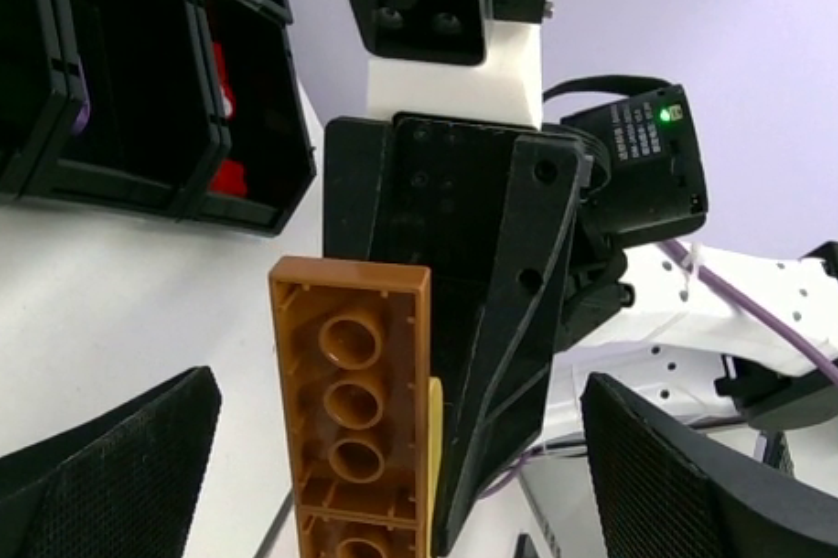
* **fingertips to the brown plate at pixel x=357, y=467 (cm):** 2.9
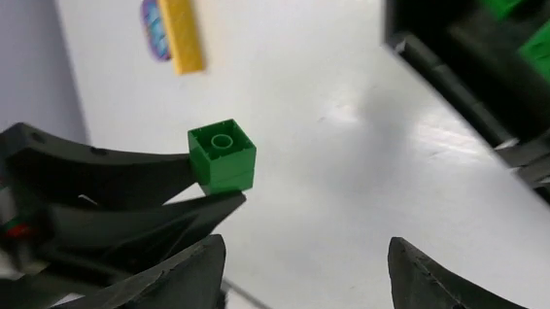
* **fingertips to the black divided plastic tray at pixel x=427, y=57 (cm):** 14.7
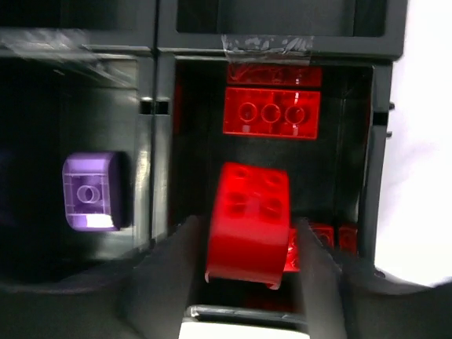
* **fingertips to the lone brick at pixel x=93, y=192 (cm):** 13.9
